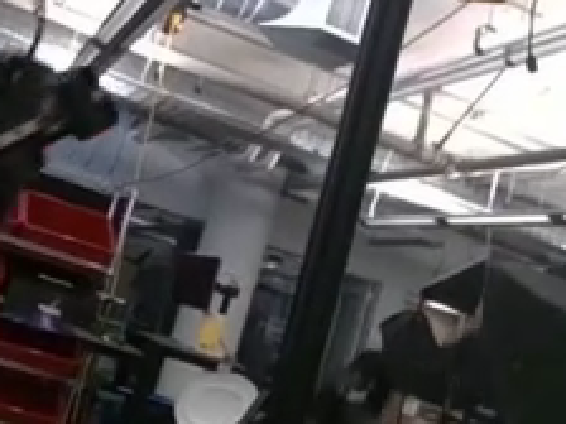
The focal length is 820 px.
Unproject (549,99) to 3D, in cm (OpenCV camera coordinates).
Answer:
(129.1, -56.5, 428.6)

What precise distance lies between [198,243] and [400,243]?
1.218 m

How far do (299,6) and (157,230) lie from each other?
70.65 inches

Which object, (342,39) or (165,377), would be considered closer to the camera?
(342,39)

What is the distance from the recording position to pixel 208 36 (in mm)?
4750

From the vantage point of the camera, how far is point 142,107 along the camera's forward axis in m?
4.879

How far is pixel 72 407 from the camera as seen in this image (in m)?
3.941

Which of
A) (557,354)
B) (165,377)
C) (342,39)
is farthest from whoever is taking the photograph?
(165,377)

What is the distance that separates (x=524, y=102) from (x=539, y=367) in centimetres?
448.7

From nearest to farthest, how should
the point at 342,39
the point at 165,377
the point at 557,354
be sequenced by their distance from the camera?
the point at 557,354 → the point at 342,39 → the point at 165,377

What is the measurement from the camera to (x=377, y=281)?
5025mm

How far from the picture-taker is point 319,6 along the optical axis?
3.523m

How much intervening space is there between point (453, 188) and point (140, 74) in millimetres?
2000

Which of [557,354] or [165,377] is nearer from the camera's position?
[557,354]

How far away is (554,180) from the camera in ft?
16.483

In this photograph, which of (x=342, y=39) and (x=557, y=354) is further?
(x=342, y=39)

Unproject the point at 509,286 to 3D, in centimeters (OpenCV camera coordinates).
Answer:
(2.8, 0.9, 10.9)

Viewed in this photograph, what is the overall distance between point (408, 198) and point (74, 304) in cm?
212.4

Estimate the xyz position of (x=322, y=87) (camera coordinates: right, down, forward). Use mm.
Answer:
(212, -742, 4900)

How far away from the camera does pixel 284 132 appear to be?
16.539ft

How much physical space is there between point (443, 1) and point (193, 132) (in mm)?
1848

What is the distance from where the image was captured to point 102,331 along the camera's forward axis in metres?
4.011

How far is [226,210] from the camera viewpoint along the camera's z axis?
4.979 metres
